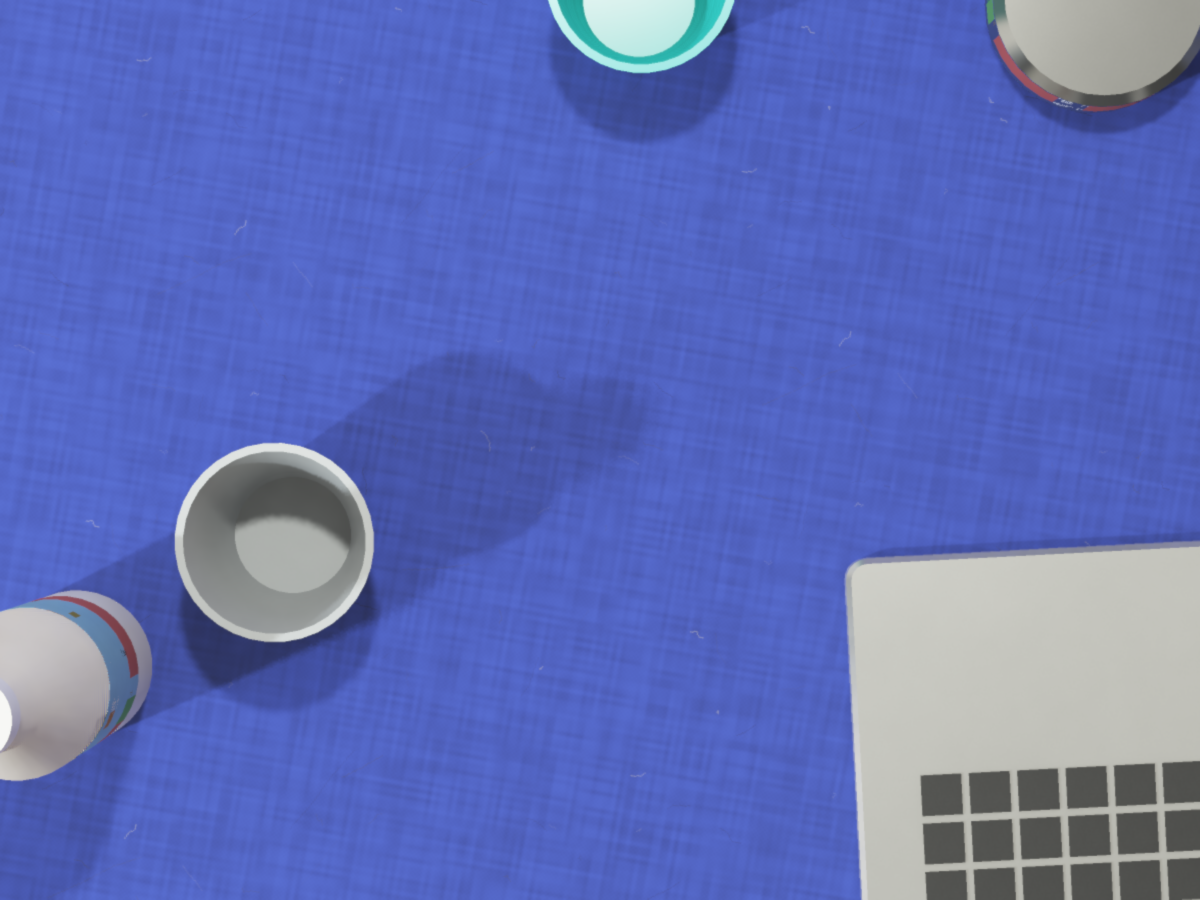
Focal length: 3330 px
Input: Let me know whether the spot at pixel <1011, 743> is farther from the camera than 2.4 feet.
A: Yes B: No
Output: A
Input: Please report the distance between the lens and the cup seen at <274, 542>.
A: 9.3 feet B: 4.3 feet
Output: B
Input: Range to the spot at pixel <955, 650>?
A: 4.3 feet B: 9.8 feet C: 6.5 feet
Output: A
Input: What is the true 3D distance from the cup seen at <274, 542> to the spot at pixel <995, 570>?
A: 0.9 feet B: 0.3 feet C: 0.5 feet D: 1.7 feet
Output: A
Input: From the camera, how far is the spot at pixel <151, 100>?
A: 36.9 feet B: 4.3 feet C: 18.1 feet D: 8.8 feet
Output: B
